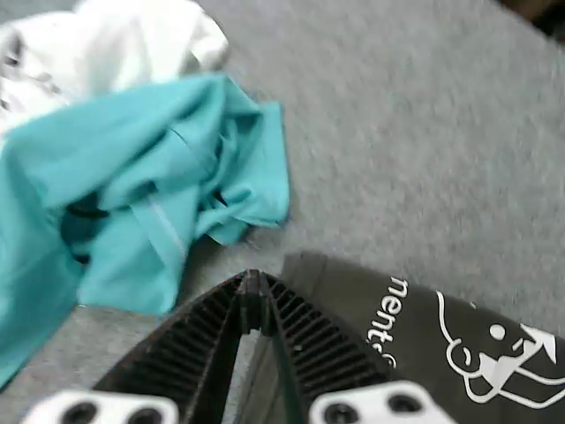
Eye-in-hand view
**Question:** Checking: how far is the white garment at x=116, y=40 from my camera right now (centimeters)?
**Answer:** I'd say 28.3 centimeters.

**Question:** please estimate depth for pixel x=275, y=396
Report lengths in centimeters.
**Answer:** Looks like 28.1 centimeters.

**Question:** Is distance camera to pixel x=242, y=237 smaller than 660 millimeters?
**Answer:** Yep

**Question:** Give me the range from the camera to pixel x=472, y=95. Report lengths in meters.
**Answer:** Somewhere near 0.323 meters.

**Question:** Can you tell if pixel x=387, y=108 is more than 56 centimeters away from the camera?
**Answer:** Nope

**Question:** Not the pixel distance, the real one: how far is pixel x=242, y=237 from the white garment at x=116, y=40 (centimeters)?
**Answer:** approx 16.4 centimeters

